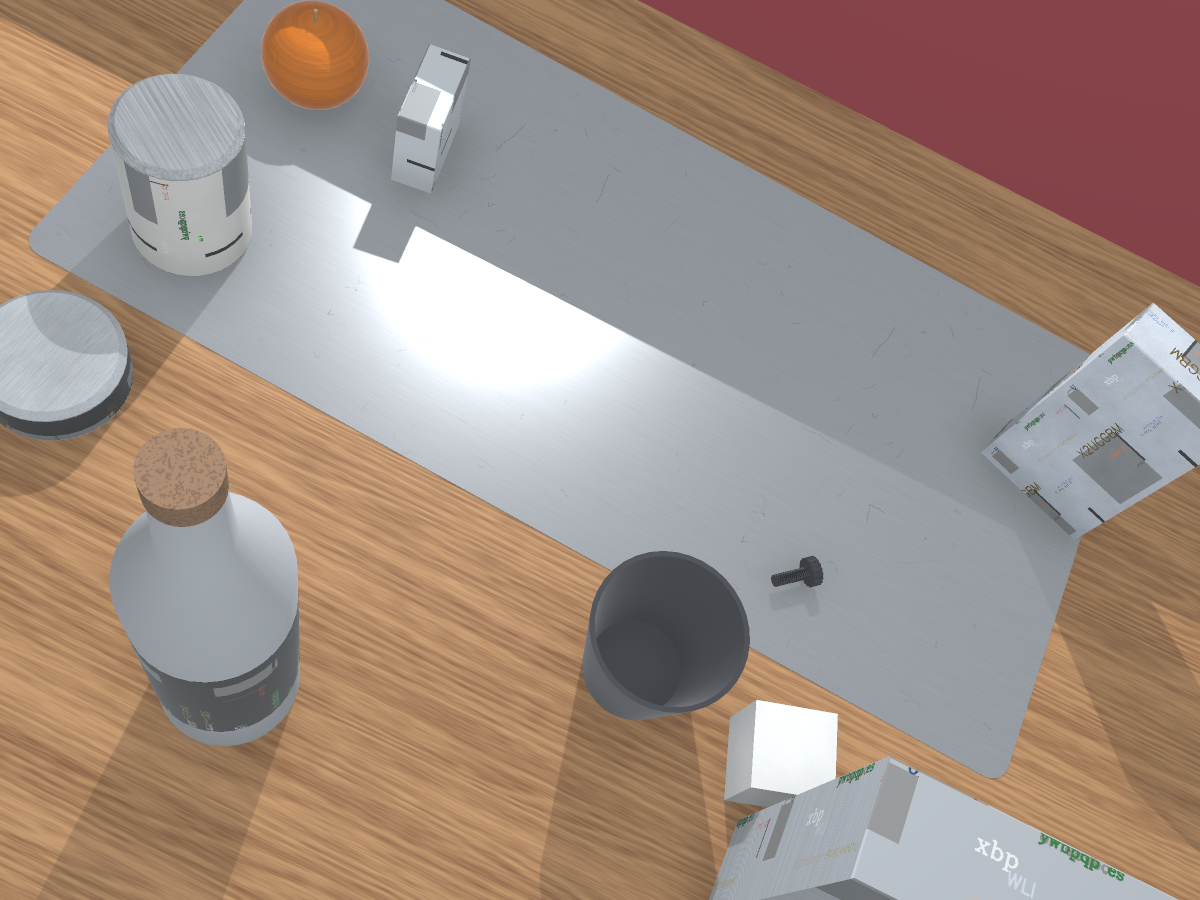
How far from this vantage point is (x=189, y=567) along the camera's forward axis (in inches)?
18.25

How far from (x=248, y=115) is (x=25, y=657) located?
0.386 m

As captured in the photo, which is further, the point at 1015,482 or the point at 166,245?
the point at 1015,482

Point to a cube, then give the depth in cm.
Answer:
(778, 752), 68.5 cm

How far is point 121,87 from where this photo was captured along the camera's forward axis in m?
0.824

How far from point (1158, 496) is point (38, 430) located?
2.416ft

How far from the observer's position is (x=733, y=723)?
729mm

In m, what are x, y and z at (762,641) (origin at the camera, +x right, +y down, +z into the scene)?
(0.101, 0.119, 0.762)

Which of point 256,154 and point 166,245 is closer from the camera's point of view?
point 166,245

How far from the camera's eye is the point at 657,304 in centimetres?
84.5

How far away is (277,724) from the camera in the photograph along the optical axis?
0.681m

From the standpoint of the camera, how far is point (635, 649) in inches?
29.07

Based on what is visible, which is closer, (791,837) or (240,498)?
(240,498)

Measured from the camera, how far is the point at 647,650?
0.740 meters

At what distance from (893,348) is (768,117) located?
0.208 metres

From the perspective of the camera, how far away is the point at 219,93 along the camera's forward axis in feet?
2.321

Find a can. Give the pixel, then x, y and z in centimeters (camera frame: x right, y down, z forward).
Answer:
[183,173], at (-23.1, -15.4, 68.3)

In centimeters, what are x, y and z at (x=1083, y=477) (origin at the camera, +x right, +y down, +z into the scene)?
(31.3, 1.8, 79.6)

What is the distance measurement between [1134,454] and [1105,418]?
29 mm
